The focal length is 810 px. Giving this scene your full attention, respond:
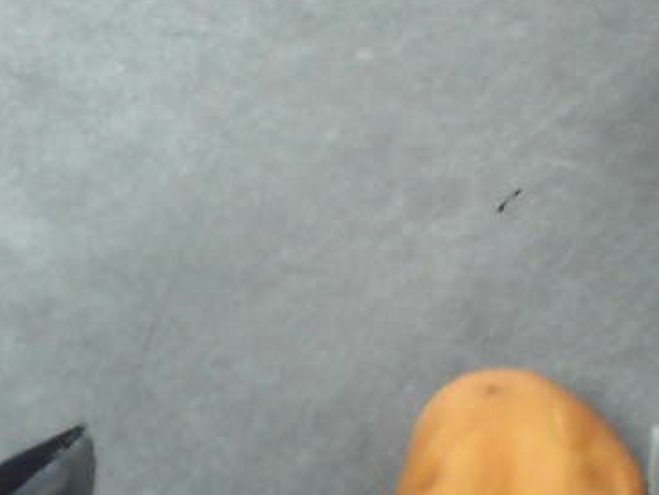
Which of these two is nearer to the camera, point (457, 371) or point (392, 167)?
point (457, 371)

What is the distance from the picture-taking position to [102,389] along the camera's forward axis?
27.7cm

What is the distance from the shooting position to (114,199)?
0.34m

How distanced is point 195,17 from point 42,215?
14.3cm

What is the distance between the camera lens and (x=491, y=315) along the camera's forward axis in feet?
0.92

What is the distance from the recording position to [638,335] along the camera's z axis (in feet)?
0.88

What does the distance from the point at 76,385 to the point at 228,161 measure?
0.380 ft

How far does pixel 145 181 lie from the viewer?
34.5 centimetres

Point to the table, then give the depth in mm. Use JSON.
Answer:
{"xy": [250, 221], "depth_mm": 323}

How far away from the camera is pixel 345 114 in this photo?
0.36 metres

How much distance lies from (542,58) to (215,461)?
236 millimetres

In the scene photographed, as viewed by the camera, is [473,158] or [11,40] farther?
[11,40]

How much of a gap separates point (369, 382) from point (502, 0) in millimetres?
232

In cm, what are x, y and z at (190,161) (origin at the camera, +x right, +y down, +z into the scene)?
(-5.8, -3.6, 35.0)

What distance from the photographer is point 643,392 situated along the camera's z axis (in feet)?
0.83

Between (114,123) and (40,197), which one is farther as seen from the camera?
(114,123)

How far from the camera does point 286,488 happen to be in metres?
0.24

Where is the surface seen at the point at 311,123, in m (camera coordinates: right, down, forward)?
(-0.008, -0.054, 0.360)
